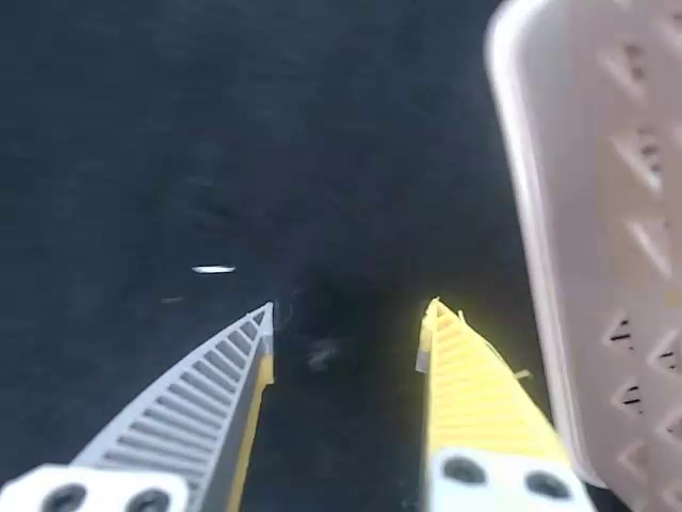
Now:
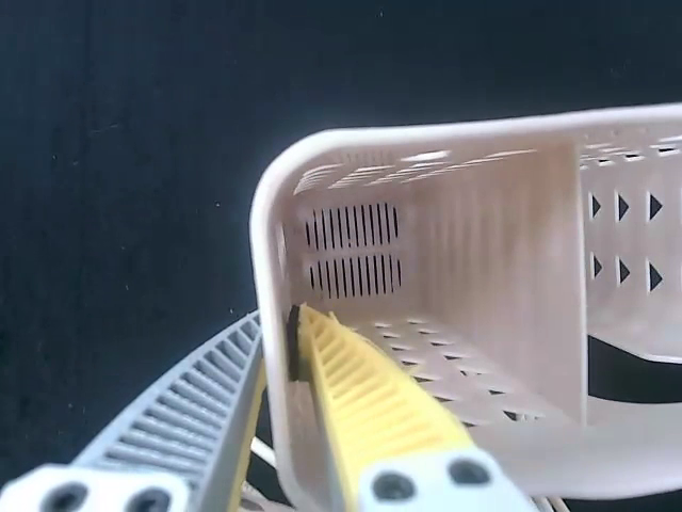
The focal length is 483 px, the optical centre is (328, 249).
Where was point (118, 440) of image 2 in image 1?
on the gripper
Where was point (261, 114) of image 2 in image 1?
out of view
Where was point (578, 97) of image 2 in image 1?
out of view
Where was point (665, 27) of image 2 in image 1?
out of view
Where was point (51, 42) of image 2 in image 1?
out of view
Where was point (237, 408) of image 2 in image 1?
on the gripper
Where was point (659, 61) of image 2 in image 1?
out of view
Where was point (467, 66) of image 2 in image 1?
out of view
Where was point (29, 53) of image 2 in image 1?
out of view
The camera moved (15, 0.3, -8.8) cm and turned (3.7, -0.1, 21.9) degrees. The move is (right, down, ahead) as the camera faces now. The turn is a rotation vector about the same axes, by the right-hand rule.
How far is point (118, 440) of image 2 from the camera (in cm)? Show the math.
Same point in image 1: it moves with the camera, so can't triangulate
Depth ≈ 8.4 cm
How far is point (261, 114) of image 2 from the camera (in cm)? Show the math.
Same point in image 1: out of view, so can't triangulate
Depth ≈ 22.1 cm
